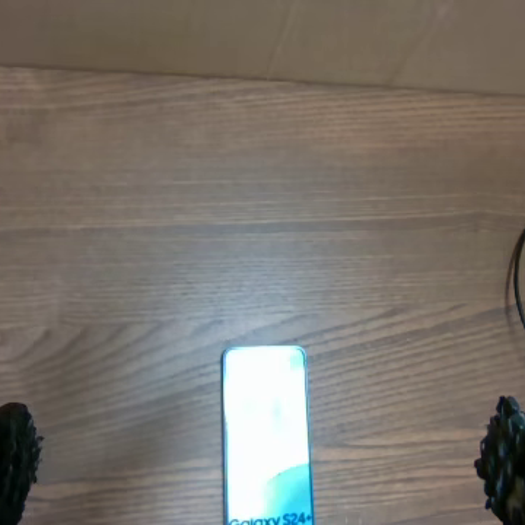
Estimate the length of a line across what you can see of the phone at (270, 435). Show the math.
Real size ≈ 7.4 cm
Edges: (223, 437), (307, 434)
Apparent size = √((307 - 223)² + (437 - 434)²) = 84 px
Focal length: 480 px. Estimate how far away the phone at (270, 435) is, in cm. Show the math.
Distance = focal length · real size / apparent size = 480 · 7.4 / 84 = 42.3 cm
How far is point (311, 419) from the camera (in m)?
0.431
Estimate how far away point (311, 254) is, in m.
0.473
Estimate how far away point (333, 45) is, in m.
0.477
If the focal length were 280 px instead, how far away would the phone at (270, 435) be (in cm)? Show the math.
Distance = focal length · real size / apparent size = 280 · 7.4 / 84 = 24.7 cm
